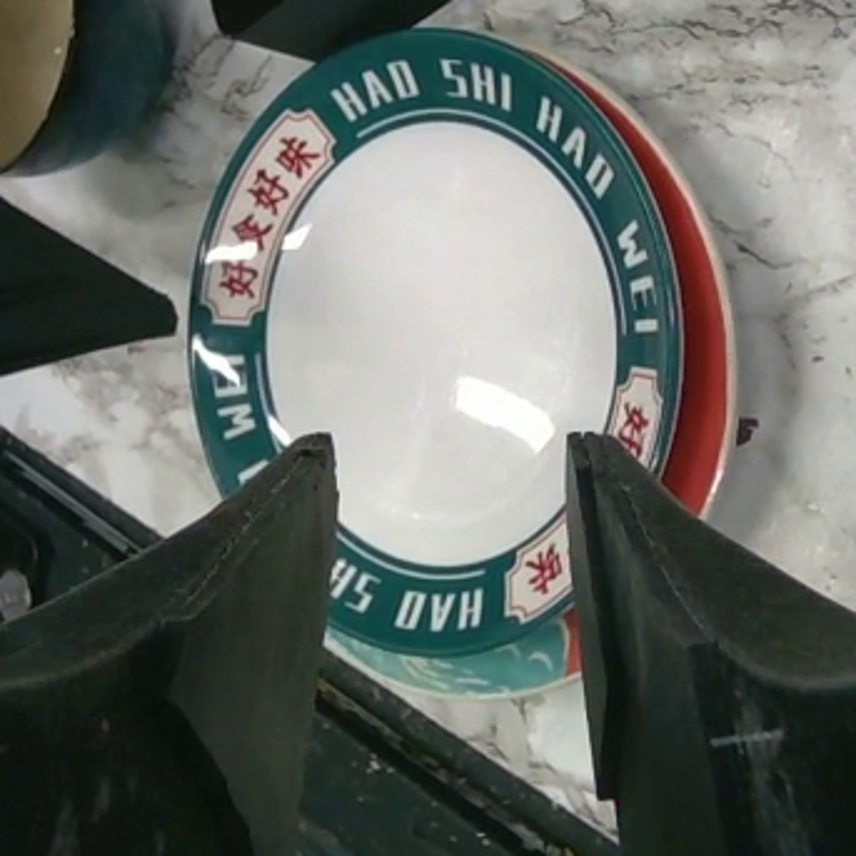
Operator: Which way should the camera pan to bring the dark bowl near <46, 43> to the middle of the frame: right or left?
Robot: Left.
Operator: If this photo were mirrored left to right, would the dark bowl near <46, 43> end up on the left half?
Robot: No.
